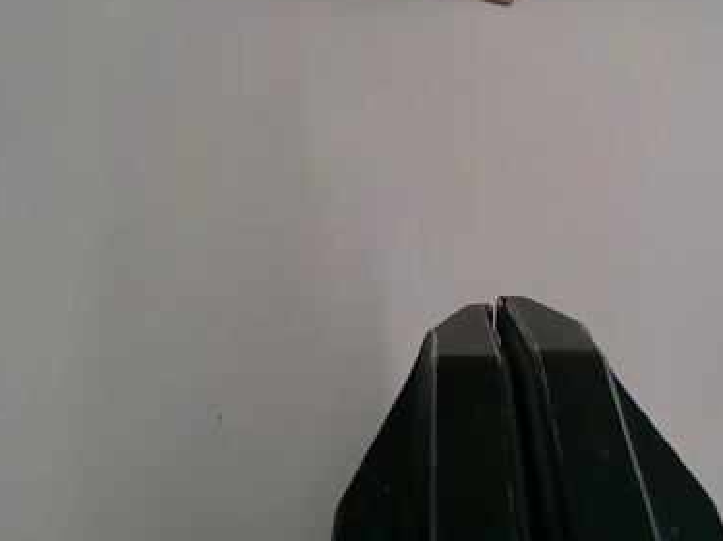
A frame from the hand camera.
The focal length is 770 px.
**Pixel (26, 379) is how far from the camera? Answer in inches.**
5.5 in.

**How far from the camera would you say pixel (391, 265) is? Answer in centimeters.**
15.0 cm.

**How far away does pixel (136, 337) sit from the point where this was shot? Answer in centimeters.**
14.3 cm.

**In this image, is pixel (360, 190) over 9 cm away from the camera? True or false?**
True.

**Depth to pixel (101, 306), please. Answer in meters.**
0.147 m.

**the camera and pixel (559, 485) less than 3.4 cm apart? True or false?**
False.

